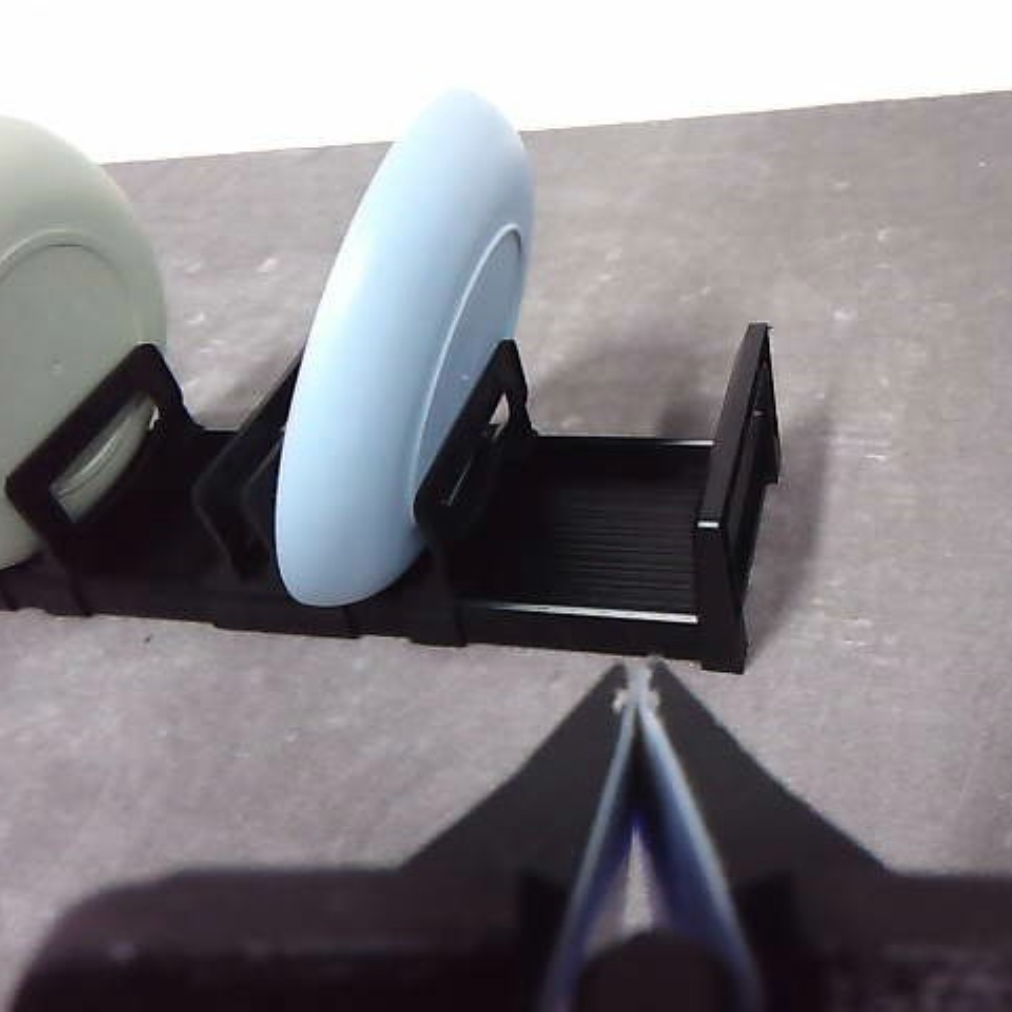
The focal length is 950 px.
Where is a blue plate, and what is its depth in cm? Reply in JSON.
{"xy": [422, 294], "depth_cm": 28.2}
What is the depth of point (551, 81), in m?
0.75
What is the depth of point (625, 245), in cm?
61.2
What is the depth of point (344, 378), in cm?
27.3
